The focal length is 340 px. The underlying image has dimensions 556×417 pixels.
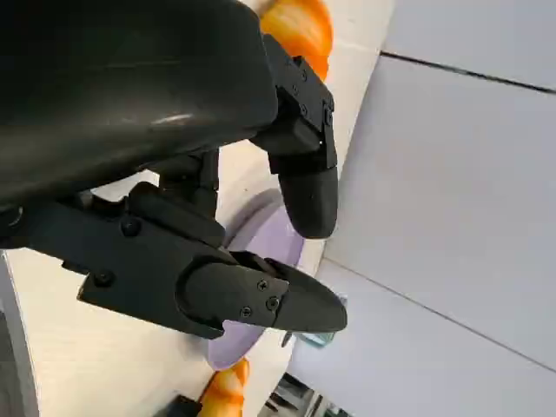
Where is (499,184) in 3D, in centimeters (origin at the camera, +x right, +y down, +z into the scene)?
(31.3, -3.7, 49.2)

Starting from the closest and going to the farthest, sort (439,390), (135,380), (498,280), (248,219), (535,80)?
(135,380) < (248,219) < (535,80) < (498,280) < (439,390)

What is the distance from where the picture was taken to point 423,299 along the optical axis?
0.61 m

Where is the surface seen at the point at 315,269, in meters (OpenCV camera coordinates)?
(0.068, 0.124, 0.710)

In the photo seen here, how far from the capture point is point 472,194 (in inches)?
20.28

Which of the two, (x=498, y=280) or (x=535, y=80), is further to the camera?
(x=498, y=280)

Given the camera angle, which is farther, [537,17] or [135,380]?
[537,17]

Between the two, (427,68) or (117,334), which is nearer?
(117,334)

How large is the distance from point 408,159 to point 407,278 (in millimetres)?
217

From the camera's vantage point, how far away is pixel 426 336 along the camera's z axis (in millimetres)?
626

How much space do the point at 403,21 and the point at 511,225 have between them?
0.34m

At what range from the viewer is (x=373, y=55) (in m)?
0.51

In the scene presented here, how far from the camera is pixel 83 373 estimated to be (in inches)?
8.39

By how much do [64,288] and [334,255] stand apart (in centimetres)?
55.8

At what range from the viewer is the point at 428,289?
1.965ft

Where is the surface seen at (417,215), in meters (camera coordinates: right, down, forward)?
(0.225, 0.009, 0.570)

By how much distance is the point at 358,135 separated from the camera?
23.06 inches

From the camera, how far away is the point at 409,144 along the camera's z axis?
0.54 meters

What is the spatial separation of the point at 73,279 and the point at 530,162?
54.1cm

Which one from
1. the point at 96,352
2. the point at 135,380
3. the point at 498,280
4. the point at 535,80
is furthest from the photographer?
the point at 498,280

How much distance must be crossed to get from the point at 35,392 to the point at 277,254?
28.4 centimetres

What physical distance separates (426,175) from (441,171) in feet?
0.07

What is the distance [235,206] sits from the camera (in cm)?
31.7
